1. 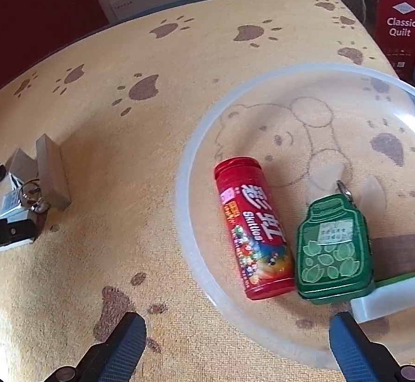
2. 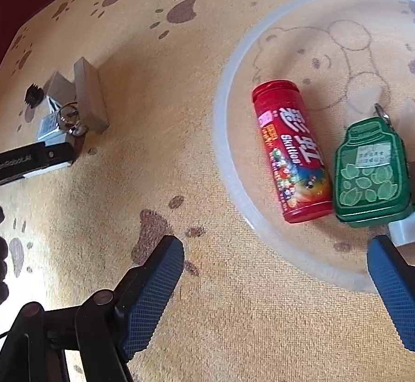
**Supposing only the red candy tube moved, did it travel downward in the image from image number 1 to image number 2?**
no

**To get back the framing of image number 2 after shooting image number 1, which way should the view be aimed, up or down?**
down

